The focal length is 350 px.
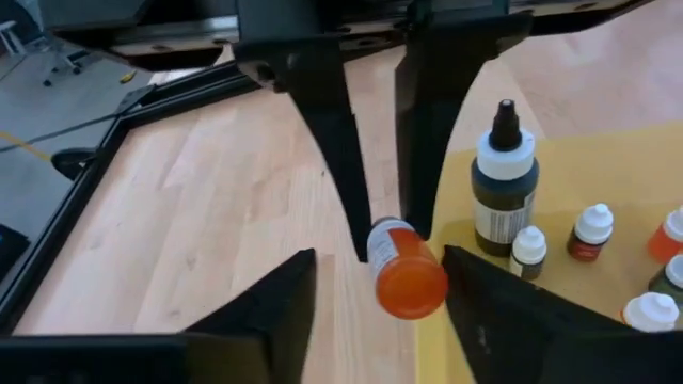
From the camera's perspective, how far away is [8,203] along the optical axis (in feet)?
7.515

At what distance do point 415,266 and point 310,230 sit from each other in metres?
0.220

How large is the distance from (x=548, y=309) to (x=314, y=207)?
10.44 inches

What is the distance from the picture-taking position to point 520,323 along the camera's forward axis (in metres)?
0.065

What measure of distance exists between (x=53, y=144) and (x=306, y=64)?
3408mm

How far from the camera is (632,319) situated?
0.556ft

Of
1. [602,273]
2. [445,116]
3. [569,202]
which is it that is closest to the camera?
[445,116]

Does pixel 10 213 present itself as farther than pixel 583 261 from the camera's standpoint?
Yes

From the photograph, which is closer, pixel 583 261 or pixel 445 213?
pixel 583 261

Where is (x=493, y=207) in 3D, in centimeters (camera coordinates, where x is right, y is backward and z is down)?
(8.1, -18.7, 0.7)

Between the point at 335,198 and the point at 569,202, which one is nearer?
the point at 569,202

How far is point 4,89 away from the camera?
3969mm

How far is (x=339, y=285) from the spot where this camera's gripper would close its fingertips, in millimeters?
164

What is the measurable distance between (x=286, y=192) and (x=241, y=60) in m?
0.248

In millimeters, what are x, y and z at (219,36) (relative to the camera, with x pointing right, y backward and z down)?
(-41, -112, -52)

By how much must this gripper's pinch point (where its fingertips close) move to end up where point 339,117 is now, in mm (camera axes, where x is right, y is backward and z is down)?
(-12, -3, -44)

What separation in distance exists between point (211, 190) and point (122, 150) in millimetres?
225

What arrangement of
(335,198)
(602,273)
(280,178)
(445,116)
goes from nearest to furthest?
(445,116) < (602,273) < (335,198) < (280,178)

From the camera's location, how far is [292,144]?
1.267 feet

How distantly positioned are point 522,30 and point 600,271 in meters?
0.184

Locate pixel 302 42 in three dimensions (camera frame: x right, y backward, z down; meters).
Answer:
(-0.012, -0.097, -0.043)

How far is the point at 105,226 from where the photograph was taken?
1.336 ft

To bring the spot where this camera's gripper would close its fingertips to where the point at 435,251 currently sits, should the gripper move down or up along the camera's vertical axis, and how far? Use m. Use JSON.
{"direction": "down", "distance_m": 0.022}

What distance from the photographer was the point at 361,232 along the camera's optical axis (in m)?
0.126

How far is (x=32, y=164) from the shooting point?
8.345 ft

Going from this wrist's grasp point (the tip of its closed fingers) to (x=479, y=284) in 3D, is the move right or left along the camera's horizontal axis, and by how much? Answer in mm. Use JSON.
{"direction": "right", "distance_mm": 21}

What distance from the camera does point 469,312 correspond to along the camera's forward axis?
0.279 ft
